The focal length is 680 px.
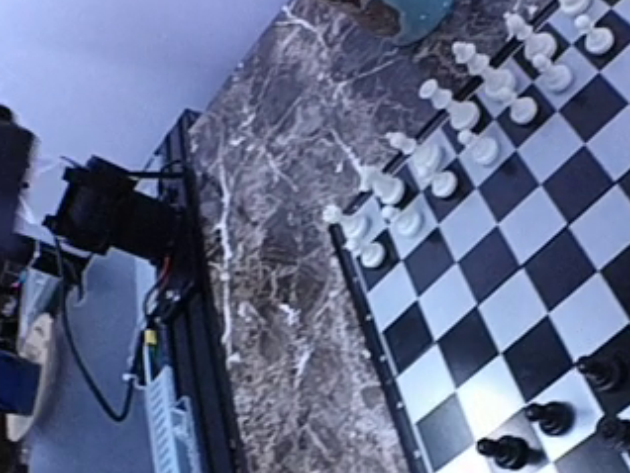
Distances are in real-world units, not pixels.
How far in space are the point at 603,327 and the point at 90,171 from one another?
493 mm

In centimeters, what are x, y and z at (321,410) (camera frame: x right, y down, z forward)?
(0.4, 11.3, 43.2)

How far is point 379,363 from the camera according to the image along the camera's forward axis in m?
0.383

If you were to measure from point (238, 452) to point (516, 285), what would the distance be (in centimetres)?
26.8

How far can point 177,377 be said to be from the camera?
0.606m

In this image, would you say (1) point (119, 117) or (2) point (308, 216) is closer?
(2) point (308, 216)

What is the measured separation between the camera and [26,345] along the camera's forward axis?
1017 mm

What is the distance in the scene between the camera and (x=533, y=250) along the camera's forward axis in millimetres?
324

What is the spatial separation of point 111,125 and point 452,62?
522 millimetres

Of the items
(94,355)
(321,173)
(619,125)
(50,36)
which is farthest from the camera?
(94,355)

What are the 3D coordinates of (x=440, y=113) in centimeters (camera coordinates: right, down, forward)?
(7.9, -7.9, 42.5)

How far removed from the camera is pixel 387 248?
0.414m

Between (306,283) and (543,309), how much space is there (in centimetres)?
22.5

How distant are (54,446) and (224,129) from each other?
0.464 m

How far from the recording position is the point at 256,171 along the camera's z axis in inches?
24.78

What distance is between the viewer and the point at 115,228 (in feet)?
2.170

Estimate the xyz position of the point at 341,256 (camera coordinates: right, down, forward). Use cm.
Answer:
(1.8, 1.3, 44.8)

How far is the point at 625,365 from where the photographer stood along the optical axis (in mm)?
260

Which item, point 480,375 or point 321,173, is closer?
point 480,375

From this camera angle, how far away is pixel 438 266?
373 mm

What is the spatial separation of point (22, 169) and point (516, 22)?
282 millimetres

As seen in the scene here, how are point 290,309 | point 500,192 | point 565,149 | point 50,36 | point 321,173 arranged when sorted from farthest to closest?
point 50,36 → point 321,173 → point 290,309 → point 500,192 → point 565,149

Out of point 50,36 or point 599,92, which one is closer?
point 599,92
